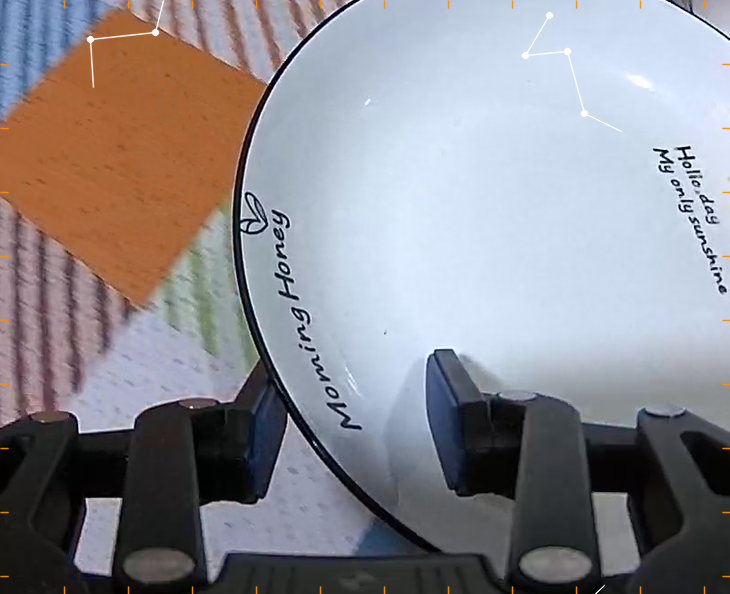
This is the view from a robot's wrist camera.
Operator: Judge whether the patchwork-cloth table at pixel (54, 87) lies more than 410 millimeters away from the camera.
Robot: No
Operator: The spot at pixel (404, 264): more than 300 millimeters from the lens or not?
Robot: No
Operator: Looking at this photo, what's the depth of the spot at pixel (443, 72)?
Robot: I'd say 194 millimeters.
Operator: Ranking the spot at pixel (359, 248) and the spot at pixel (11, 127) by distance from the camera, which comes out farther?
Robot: The spot at pixel (11, 127) is farther.
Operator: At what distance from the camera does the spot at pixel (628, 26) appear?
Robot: Depth: 203 millimeters.
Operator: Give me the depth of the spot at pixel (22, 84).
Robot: Roughly 307 millimeters from the viewpoint.
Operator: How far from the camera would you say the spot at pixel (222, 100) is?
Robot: The depth is 315 millimeters.
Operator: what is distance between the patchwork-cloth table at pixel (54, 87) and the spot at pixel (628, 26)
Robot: Roughly 270 millimeters in a straight line.
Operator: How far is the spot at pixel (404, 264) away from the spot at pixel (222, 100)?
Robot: Approximately 180 millimeters.
